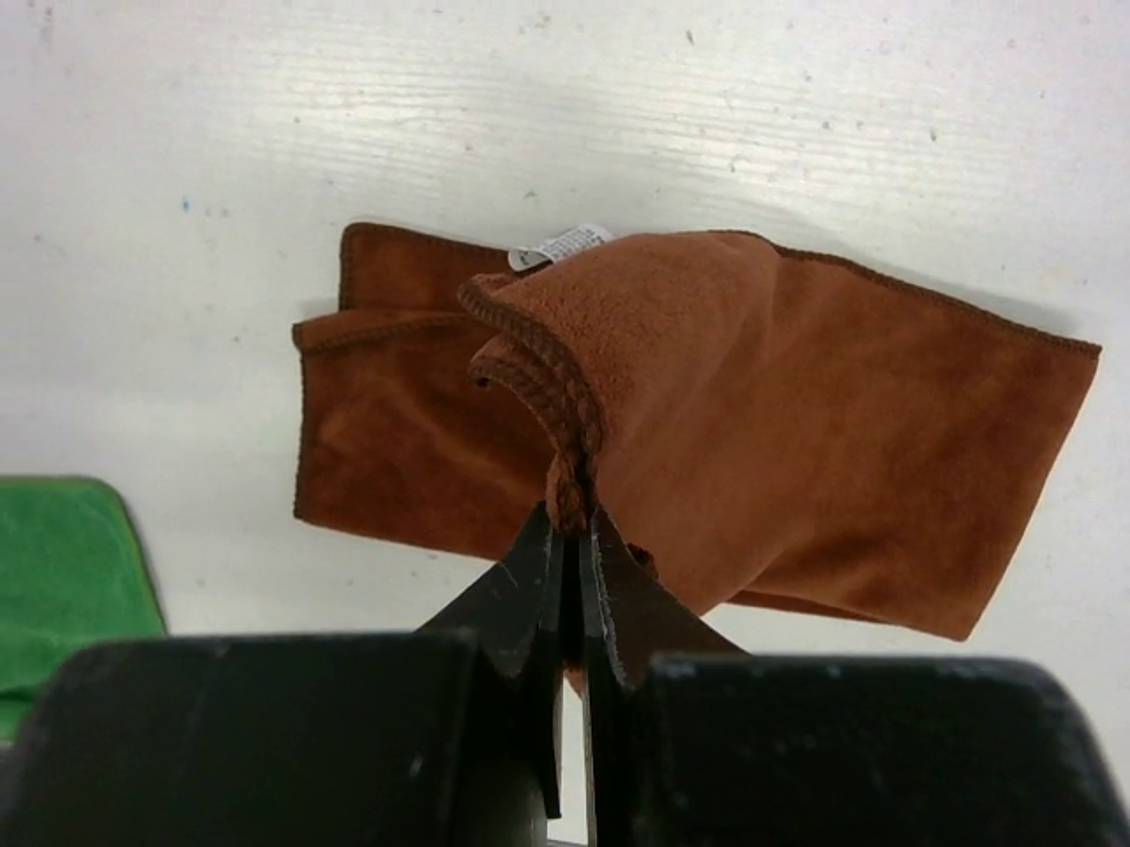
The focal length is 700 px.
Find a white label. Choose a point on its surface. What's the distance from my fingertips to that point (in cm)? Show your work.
Where the fingertips would meet: pixel (572, 518), depth ≈ 14.9 cm
White label: pixel (523, 256), depth ≈ 30.7 cm
Forward = object depth - fingertip depth = 30.7 - 14.9 = 15.8 cm
Right of the fingertips ≈ -2.3 cm
Down from the fingertips ≈ -9.7 cm
Total distance = √(forward² + right² + down²) = √(15.8² + (-2.3)² + (-9.7)²) = 18.7 cm
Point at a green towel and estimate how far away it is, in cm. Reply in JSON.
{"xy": [76, 590], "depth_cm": 38.5}
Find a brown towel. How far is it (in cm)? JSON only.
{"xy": [825, 436], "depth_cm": 31.6}
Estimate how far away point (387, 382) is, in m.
0.328
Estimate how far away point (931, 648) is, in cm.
3.4
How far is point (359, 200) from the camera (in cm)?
30.7
